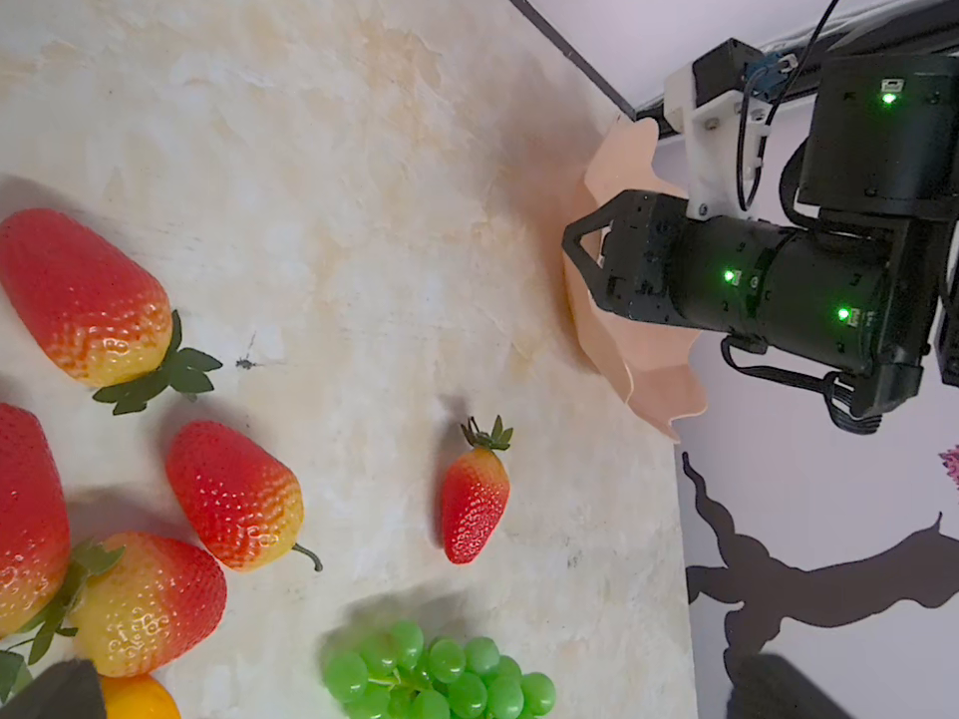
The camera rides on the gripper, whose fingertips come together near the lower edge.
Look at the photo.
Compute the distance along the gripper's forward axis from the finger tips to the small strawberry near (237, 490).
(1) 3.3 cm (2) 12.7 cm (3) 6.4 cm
2
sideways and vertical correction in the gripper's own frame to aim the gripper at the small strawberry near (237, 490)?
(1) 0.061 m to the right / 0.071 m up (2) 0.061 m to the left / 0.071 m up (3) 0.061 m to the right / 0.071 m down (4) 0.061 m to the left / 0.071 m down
4
